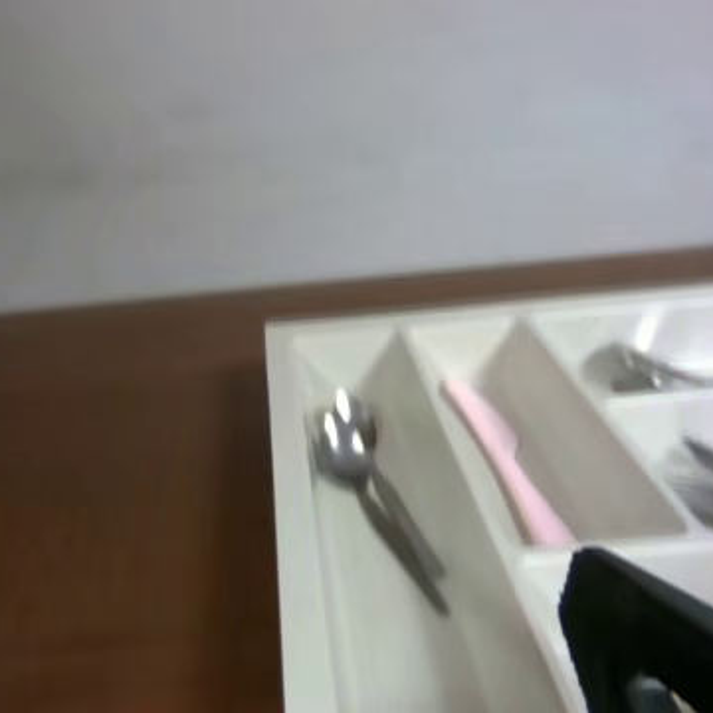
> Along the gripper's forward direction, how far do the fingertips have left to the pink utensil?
Approximately 10.6 inches
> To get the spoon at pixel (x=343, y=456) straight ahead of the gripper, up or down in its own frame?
Down
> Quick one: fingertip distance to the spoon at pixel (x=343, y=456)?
Approximately 11.2 inches
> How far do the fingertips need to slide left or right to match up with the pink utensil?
5.6 inches to the right
